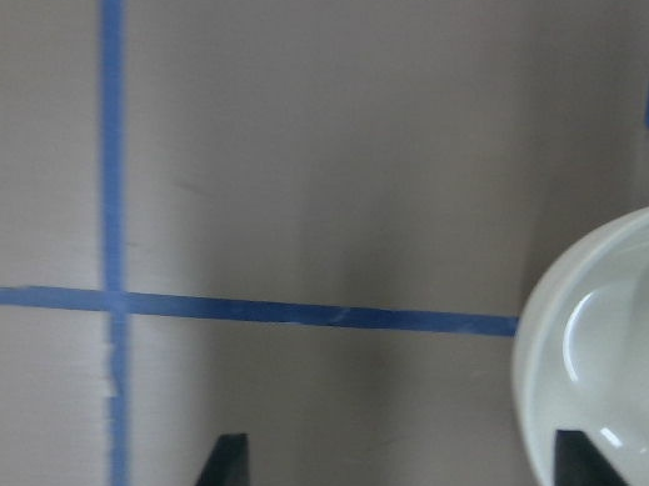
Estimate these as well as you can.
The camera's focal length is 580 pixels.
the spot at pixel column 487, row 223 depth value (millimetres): 294
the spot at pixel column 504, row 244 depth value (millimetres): 296
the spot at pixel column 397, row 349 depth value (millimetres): 306
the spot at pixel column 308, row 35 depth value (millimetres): 283
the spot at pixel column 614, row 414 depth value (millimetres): 298
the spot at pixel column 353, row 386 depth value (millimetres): 310
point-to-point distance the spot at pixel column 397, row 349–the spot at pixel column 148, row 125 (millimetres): 171
